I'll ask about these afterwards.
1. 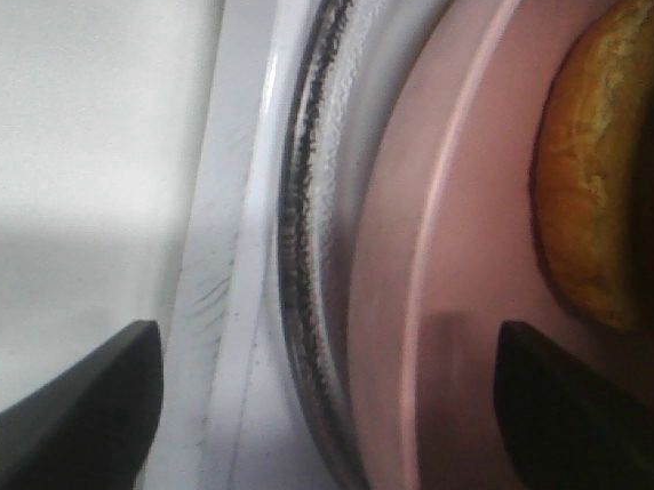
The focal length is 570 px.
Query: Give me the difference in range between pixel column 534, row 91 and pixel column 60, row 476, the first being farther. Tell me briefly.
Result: Roughly 79mm farther from the camera.
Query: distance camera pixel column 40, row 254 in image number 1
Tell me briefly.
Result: Somewhere near 139mm.
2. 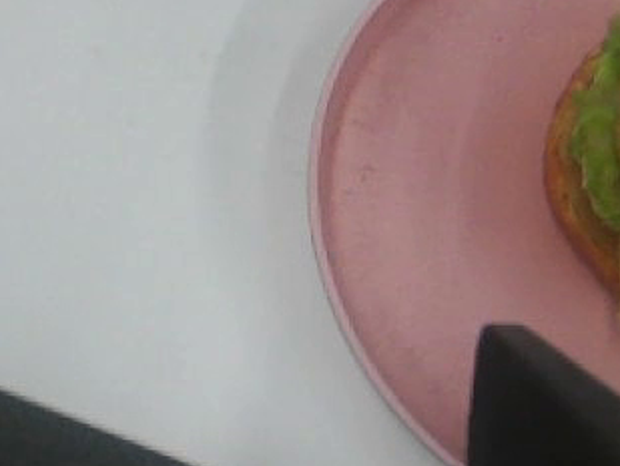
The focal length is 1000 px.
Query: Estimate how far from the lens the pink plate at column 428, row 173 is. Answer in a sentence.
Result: I'd say 342mm.
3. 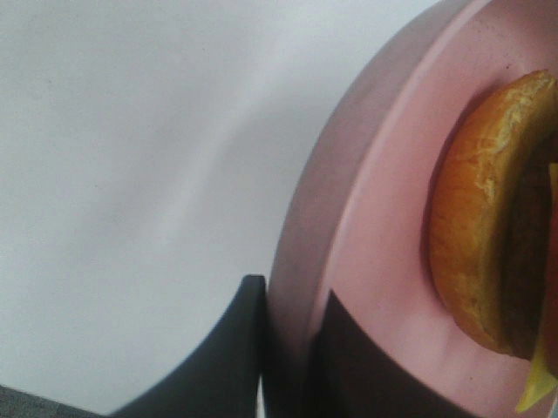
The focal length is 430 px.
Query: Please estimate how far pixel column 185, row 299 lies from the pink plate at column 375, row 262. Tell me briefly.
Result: Roughly 155mm.
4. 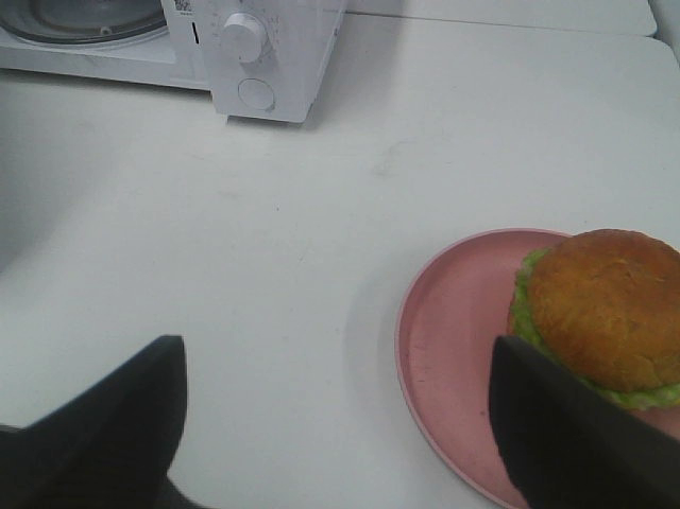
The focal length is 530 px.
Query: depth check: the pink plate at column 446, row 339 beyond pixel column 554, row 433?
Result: Yes
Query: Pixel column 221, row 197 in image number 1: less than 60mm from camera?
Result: No
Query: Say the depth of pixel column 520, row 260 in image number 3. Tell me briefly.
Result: Estimated at 132mm.
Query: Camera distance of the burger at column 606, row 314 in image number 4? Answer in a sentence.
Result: It's roughly 259mm from the lens.
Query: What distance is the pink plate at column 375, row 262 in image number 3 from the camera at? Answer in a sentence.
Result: It's 136mm away.
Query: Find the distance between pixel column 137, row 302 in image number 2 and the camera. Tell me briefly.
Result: Maybe 322mm.
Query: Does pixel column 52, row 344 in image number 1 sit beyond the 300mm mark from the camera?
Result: No
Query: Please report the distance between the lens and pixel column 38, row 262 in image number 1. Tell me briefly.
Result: About 139mm.
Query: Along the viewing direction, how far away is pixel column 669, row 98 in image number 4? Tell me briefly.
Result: About 558mm.
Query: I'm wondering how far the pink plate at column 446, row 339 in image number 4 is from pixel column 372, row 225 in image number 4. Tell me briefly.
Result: Around 123mm.
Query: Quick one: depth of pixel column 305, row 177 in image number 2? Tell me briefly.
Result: Roughly 342mm.
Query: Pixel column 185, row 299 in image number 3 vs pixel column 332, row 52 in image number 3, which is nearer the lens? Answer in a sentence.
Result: Pixel column 185, row 299 in image number 3 is nearer.
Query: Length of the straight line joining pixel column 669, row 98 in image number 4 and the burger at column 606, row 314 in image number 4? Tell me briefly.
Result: 410mm or so.
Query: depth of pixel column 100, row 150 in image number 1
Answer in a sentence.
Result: That's 142mm.
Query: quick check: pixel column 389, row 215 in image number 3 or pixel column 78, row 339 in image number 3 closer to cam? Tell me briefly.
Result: pixel column 389, row 215 in image number 3
